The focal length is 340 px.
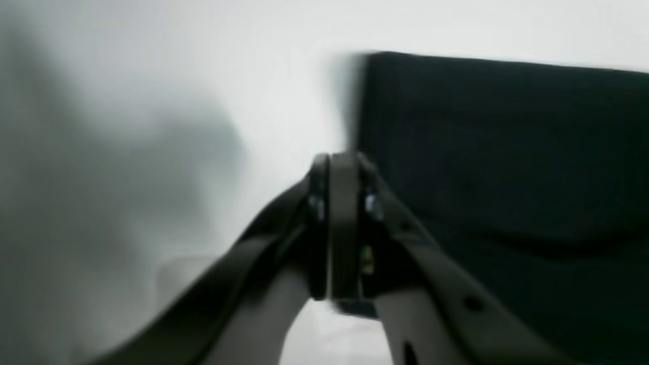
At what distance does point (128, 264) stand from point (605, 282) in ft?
0.864

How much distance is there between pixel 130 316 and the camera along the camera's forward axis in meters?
0.207

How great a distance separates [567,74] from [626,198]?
0.069 metres

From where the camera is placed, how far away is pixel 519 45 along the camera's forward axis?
0.177 meters

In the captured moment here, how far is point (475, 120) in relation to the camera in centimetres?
18.0

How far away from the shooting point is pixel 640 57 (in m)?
0.166

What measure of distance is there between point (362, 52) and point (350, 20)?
0.067 ft

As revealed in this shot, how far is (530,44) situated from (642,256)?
12.2cm

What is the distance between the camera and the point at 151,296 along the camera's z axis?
205 millimetres

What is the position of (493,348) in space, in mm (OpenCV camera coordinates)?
(26, 26, 52)

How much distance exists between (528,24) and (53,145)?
0.292 metres

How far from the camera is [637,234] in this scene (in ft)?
0.540

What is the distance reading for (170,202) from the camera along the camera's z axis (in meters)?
0.207

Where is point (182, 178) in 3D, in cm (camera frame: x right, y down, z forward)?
(-8.4, -0.2, 20.7)

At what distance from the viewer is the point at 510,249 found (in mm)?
176

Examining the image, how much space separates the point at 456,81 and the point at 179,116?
16.2 cm

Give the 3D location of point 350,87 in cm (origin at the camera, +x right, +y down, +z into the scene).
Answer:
(1.5, -5.3, 19.2)

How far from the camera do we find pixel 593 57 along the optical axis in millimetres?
170
